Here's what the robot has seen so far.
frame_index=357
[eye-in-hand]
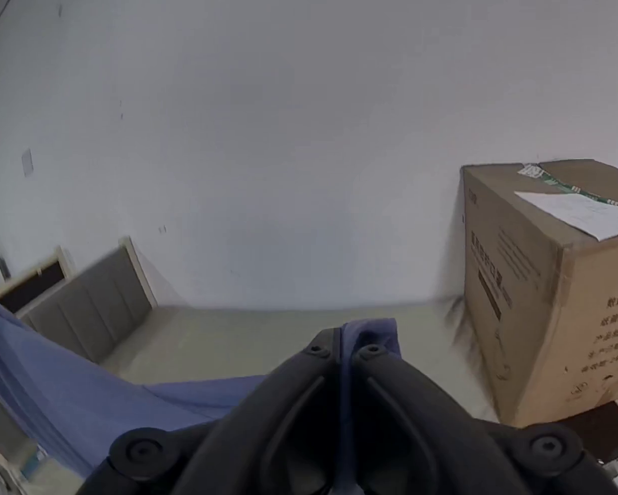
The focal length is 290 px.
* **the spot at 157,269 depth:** 135.7 cm
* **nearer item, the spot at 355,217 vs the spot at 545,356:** The spot at 545,356
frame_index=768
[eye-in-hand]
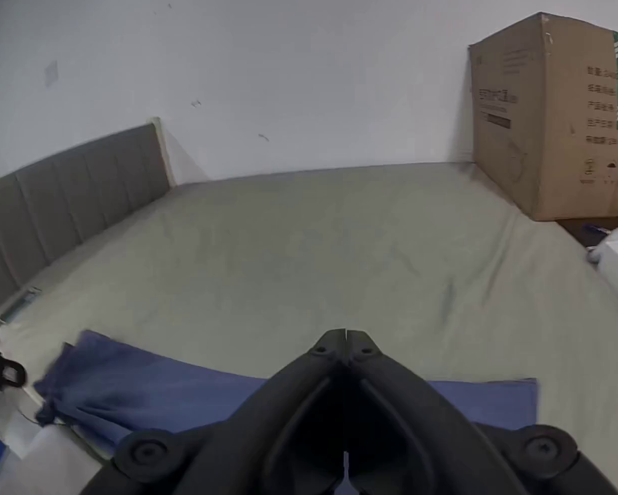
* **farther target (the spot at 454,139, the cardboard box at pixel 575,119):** The spot at 454,139
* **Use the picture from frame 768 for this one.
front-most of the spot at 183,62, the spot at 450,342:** The spot at 450,342
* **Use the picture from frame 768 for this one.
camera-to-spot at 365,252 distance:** 56.8 cm
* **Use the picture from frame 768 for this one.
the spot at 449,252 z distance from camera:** 51.2 cm
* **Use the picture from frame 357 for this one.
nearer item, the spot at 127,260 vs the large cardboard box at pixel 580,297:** The large cardboard box at pixel 580,297
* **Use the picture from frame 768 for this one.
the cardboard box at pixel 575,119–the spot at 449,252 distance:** 44.3 cm
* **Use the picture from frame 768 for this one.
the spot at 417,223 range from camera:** 63.8 cm
